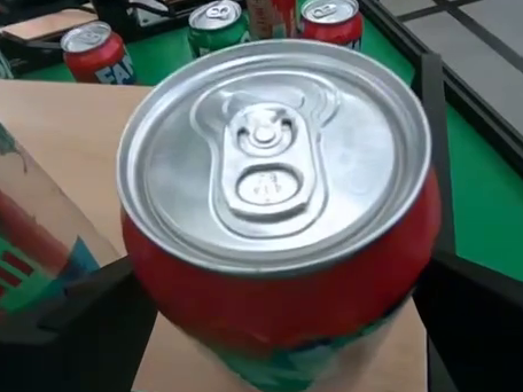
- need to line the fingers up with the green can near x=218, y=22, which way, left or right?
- left
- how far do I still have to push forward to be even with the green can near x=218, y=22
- Approx. 303mm.
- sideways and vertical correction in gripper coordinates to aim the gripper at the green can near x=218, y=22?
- Left 39mm, then up 87mm.
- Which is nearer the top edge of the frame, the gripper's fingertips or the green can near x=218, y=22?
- The green can near x=218, y=22.
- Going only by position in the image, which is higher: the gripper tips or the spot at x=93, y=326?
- The gripper tips.
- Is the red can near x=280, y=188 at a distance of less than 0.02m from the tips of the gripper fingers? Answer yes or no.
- no
